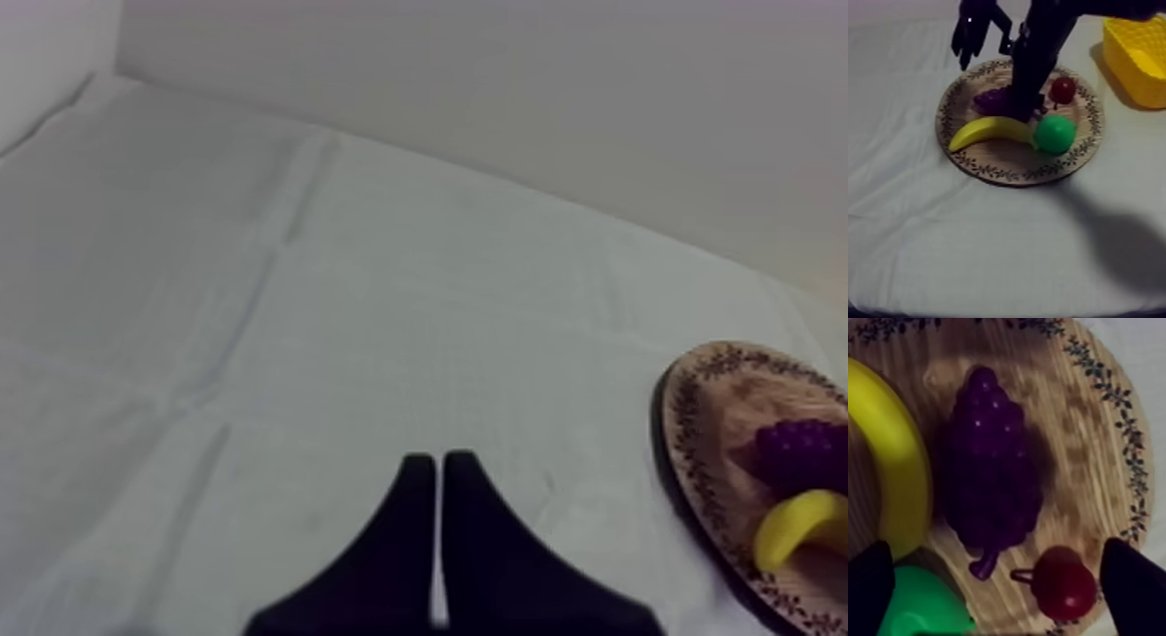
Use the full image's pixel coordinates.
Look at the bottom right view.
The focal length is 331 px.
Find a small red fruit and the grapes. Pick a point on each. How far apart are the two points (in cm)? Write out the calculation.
Small red fruit: at (1064, 583), depth ≈ 22.1 cm
Grapes: at (991, 465), depth ≈ 18.6 cm
Gap across the image ≈ 9.4 cm
Depth gap = 22.1 - 18.6 = 3.5 cm
Distance = √(gap across the image² + depth gap²) = √(9.4² + 3.5²) = 10.0 cm
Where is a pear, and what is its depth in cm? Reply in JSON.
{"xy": [924, 609], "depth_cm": 17.2}
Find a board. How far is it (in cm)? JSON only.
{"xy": [1092, 445], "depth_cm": 25.3}
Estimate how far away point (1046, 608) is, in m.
0.228
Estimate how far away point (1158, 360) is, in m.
0.268
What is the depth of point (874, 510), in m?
0.207
